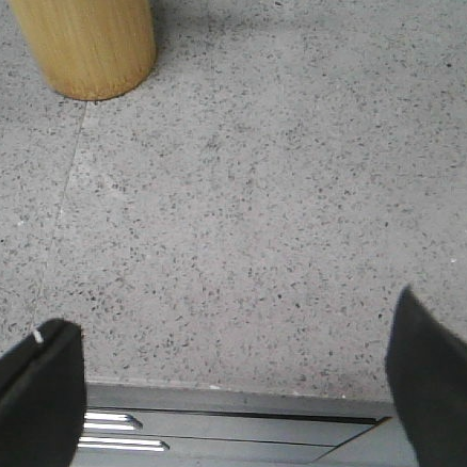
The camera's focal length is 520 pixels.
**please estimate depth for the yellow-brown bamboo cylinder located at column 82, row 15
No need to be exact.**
285 mm

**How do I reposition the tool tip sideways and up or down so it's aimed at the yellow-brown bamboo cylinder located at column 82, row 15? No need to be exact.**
left: 80 mm and up: 68 mm

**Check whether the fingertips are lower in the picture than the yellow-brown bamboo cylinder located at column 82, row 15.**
yes

